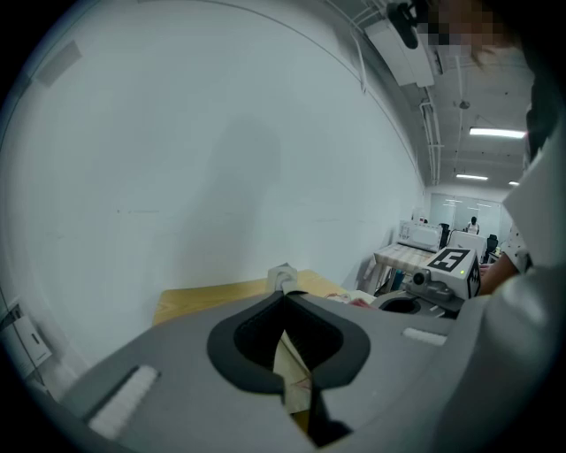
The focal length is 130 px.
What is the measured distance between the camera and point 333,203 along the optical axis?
25.49 inches

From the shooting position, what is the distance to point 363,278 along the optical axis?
40.28 inches

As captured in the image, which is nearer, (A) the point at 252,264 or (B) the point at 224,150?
(B) the point at 224,150

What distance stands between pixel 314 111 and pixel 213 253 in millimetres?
739

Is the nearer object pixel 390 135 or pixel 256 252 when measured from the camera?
pixel 256 252

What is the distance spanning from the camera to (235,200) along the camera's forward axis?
40.4cm

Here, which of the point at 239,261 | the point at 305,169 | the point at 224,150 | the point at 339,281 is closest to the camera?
the point at 224,150

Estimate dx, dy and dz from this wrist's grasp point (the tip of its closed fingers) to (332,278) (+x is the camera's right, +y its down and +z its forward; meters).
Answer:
(0.303, 0.259, 0.647)

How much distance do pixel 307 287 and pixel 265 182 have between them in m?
0.41

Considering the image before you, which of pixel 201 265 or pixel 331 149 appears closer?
pixel 201 265

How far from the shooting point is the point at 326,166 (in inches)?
23.06

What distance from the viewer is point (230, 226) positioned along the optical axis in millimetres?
409

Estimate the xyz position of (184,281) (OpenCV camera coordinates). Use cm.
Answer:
(-31.1, 17.4, 35.2)

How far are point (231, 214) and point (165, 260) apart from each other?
0.814 feet

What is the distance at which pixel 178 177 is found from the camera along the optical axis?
1.004 feet

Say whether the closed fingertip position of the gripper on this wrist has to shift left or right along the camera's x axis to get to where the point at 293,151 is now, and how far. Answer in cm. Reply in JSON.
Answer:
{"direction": "right", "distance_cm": 3.5}

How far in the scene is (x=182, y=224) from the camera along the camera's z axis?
13.11 inches

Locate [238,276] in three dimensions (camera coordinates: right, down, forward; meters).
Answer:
(-0.156, 0.176, 0.447)

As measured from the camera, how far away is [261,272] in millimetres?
494

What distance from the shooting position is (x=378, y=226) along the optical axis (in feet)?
3.35

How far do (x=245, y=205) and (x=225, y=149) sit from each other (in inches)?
7.52

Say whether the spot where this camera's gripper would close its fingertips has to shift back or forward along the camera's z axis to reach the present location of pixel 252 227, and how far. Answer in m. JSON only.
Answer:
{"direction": "forward", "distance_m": 0.339}

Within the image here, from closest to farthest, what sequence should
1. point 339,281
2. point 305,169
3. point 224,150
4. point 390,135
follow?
point 224,150 < point 305,169 < point 339,281 < point 390,135

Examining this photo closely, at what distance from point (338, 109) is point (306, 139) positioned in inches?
14.73

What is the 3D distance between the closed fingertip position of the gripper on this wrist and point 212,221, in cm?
35.3

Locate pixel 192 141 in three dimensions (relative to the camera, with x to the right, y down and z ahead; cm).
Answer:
(-26.0, -25.1, 30.4)

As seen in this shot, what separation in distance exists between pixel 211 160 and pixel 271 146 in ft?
0.69
